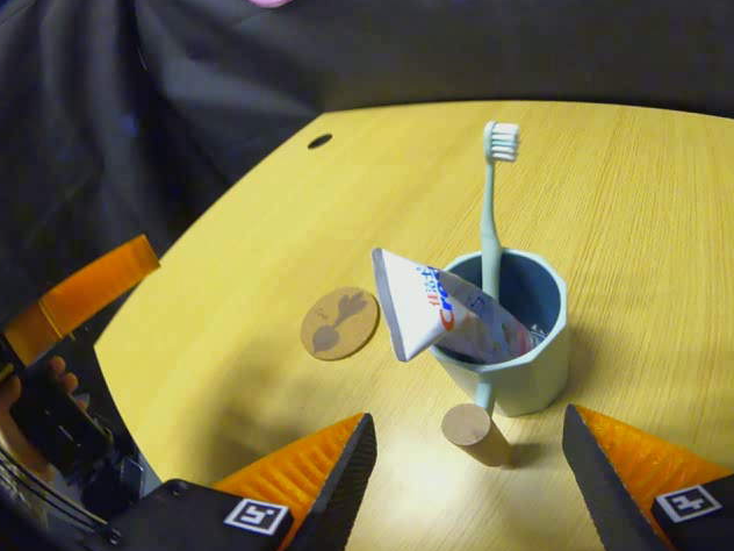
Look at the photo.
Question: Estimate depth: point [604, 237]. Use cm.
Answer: 27.5 centimetres

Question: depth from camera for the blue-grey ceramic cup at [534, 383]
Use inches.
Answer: 6.8 inches

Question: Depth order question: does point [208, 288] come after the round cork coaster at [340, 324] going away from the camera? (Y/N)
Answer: Y

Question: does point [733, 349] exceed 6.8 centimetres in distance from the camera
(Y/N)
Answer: Y

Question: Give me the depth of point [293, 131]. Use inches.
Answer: 31.8 inches

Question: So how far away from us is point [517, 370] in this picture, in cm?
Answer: 15.4 centimetres

